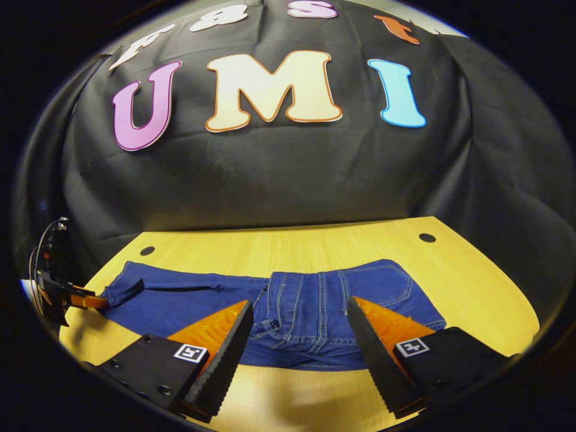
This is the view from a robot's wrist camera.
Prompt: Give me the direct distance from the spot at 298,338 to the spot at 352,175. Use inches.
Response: About 19.0 inches

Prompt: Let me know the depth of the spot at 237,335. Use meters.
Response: About 0.092 meters

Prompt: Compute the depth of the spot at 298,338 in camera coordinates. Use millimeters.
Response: About 199 millimeters

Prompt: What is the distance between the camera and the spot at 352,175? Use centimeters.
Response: About 52.2 centimeters

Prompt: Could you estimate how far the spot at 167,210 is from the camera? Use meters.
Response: About 0.546 meters

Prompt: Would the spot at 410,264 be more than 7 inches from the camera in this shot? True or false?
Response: True

